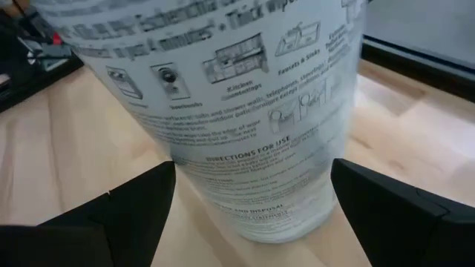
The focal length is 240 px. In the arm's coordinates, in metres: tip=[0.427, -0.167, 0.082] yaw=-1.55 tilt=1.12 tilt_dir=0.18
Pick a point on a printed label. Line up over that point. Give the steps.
Printed label: at (245, 111)
Where the gripper would land: (285, 230)
Gap right in the image ≈ 0.006 m (measured parallel to the ground, though from here the point appears left of the landing spot)
Gap up in the image ≈ -0.008 m (measured parallel to the ground, though from here the point appears above the landing spot)
Image right, in the arm's axes = (cos(yaw), sin(yaw)) = (cos(-1.55), sin(-1.55)) = (0.021, -1.000)
Image up, in the arm's axes = (-sin(yaw), cos(yaw)) = (1.000, 0.021)
Move = gap right × image right + gap up × image up = 0.006 × (0.021, -1.000) + (-0.008) × (1.000, 0.021) = (-0.008, -0.006) m
Goal = tip + move = (0.427, -0.167) + (-0.008, -0.006) = (0.419, -0.173) m
Distance to move = √((-0.008)² + (-0.006)²) = 0.010 m
Lined up already (within 0.02 m)? 0.010 < 0.02, so yes
